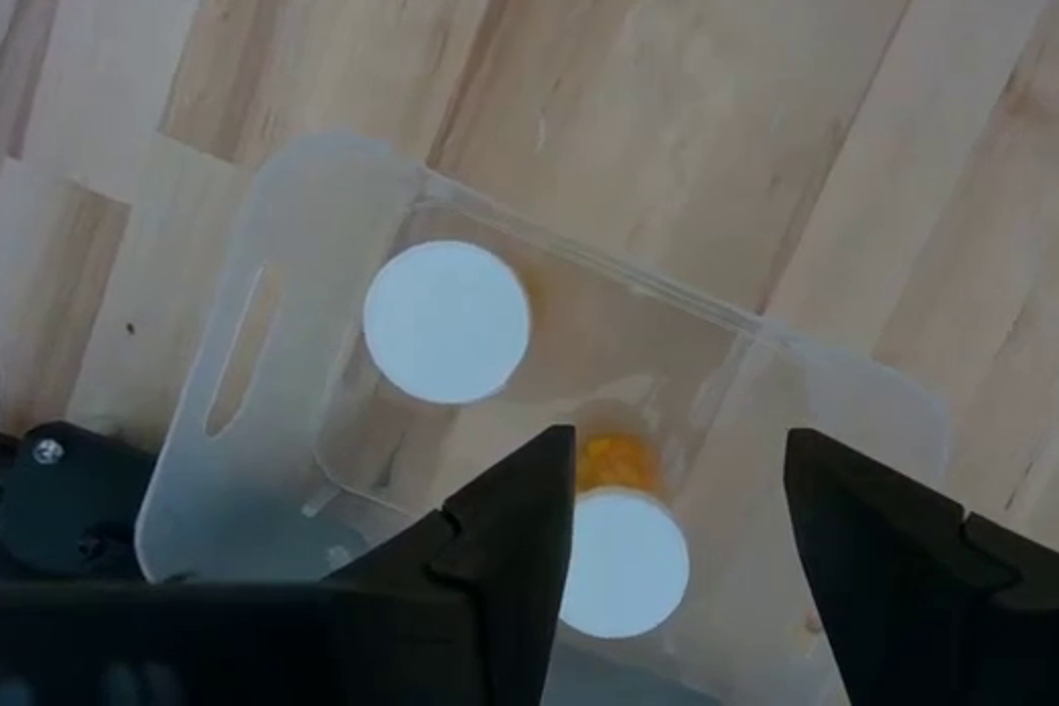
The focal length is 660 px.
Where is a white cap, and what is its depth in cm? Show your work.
Location: (447, 303)
Edges: (364, 322), (530, 322)
Apparent size = 530 - 364 = 166 px
True size ≈ 4.5 cm
Depth = focal length · true size / apparent size = 660 · 4.5 / 166 = 17.9 cm
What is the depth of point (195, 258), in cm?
24.2
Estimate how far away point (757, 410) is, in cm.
26.0
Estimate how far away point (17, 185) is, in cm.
23.6
